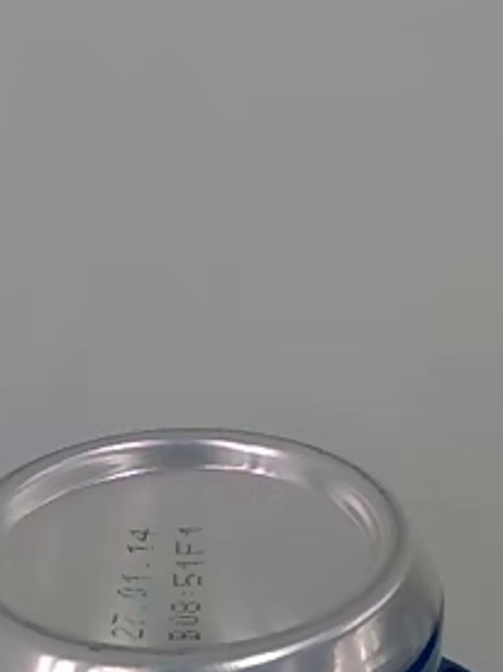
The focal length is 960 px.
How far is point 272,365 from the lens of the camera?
0.30 m

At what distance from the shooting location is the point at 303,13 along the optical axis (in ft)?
0.92

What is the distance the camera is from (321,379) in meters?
0.30

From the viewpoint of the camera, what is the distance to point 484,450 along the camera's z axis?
12.76 inches

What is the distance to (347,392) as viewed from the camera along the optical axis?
30.8 cm

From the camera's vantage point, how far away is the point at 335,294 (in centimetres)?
30.0

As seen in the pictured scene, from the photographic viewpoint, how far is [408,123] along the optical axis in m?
0.29

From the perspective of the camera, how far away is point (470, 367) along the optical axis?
1.038 ft

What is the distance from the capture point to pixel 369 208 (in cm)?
29.7
